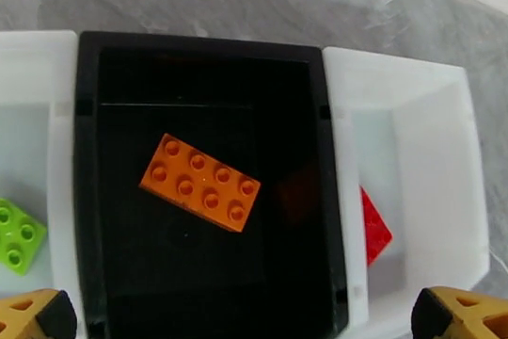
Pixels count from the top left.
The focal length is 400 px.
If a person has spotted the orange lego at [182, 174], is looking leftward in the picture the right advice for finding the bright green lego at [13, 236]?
Yes.
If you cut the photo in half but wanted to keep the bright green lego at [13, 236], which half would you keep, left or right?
Left.
